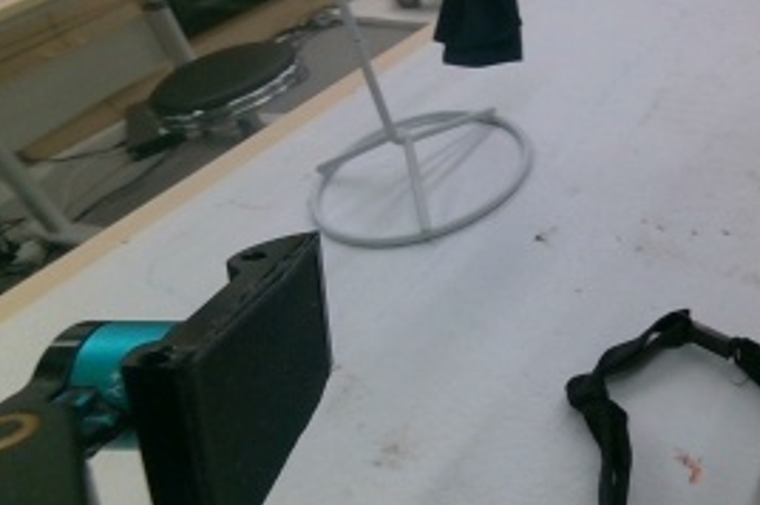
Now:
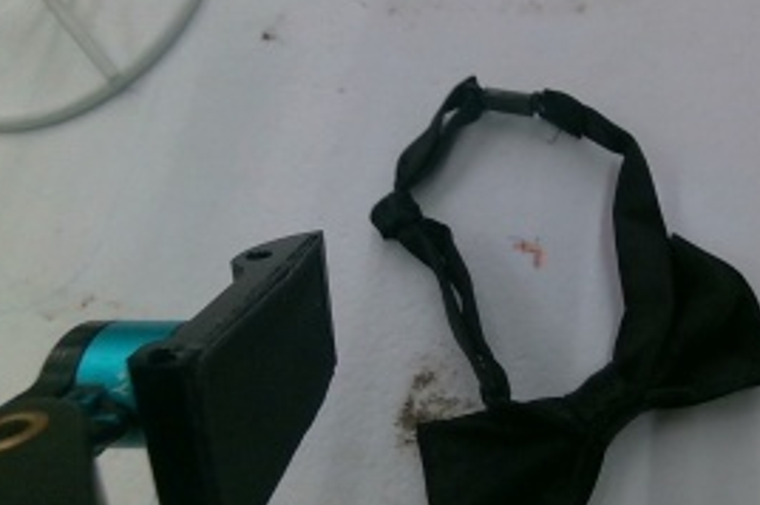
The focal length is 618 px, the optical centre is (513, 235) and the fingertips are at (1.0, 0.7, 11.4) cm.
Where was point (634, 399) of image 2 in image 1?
out of view
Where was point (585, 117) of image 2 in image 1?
out of view
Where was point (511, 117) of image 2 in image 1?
[709, 354]
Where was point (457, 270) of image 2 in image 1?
[622, 452]
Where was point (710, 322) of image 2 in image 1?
out of view
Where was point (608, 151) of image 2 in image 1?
out of view
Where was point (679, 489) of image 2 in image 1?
out of view
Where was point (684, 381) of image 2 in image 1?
out of view
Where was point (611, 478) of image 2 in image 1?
out of view
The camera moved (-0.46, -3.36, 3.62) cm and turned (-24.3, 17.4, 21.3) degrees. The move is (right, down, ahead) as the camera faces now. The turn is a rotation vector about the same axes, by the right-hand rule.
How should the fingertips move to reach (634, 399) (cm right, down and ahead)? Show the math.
In image 1: out of view, so can't triangulate
Estimated depth ~ 15.6 cm
Right of the camera = (x - centre x) * depth / focal length = (634 - 513) * 15.6 / 618 = 3.1 cm
Down from the camera = (y - centre y) * depth / focal length = (399 - 235) * 15.6 / 618 = 4.1 cm
From the fingertips = (right, down, depth) - fingertips = (3.1, 4.1, 15.6) - (1.0, 0.7, 11.4) = (2.1, 3.4, 4.2) cm
Between the fingers? no
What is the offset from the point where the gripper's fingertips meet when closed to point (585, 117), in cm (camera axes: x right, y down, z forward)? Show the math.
In image 1: out of view, so can't triangulate
Estimated depth ~ 18.9 cm
Right of the camera = (x - centre x) * depth / focal length = (585 - 513) * 18.9 / 618 = 2.2 cm
Down from the camera = (y - centre y) * depth / focal length = (117 - 235) * 18.9 / 618 = -3.6 cm
From the fingertips = (right, down, depth) - fingertips = (2.2, -3.6, 18.9) - (1.0, 0.7, 11.4) = (1.2, -4.3, 7.5) cm
Between the fingers? no
